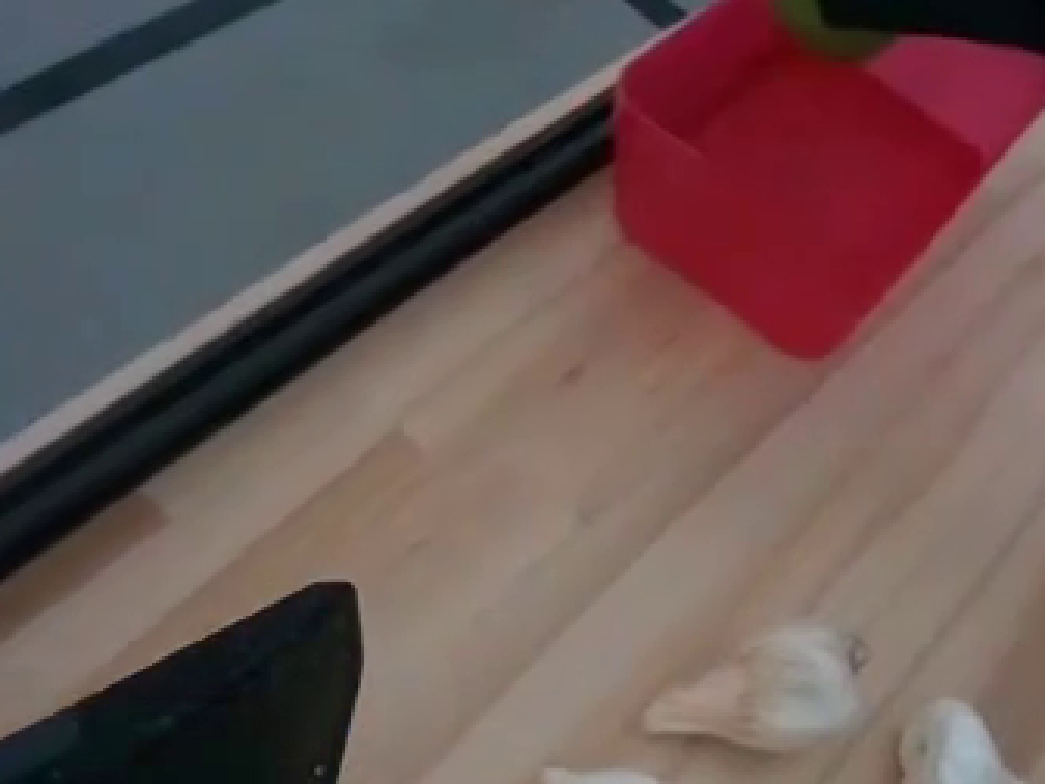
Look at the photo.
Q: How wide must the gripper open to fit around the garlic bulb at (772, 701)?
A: 3.1 cm
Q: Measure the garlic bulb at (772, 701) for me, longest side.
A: 6.9 cm
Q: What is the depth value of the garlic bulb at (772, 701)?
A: 29.9 cm
